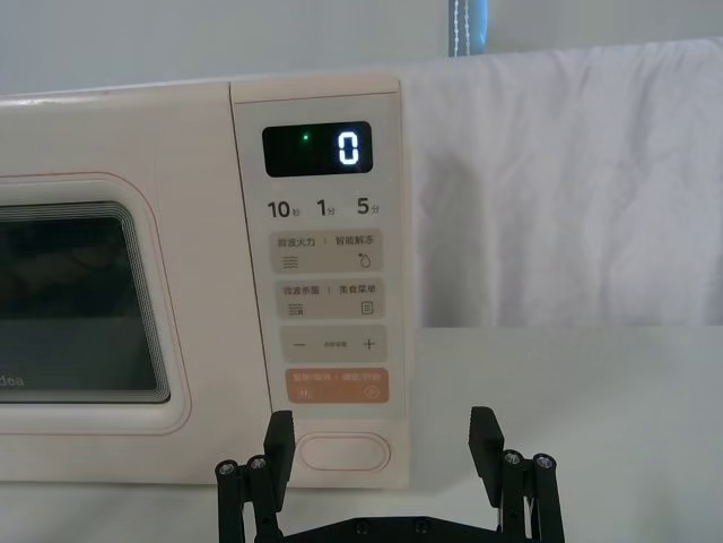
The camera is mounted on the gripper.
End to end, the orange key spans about 2.3 inches.
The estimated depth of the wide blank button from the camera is 10.6 inches.
